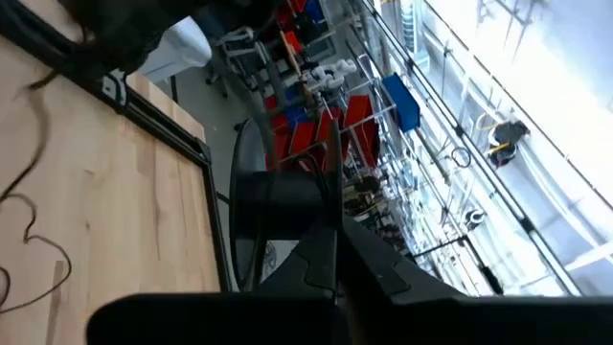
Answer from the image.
- What's the length of the vector from the spot at column 585, row 153 to the spot at column 190, row 82 in m?
- 4.05m
- How far apart are the spot at column 113, row 108 and the spot at column 445, row 222 in real space, point to point in m?
- 4.89m
- Which object, the spot at column 445, row 222 or the spot at column 190, row 82, has more distance to the camera?
- the spot at column 445, row 222
- Q: distance between the spot at column 404, row 119 and the spot at column 576, row 95 in m?
- 1.65m
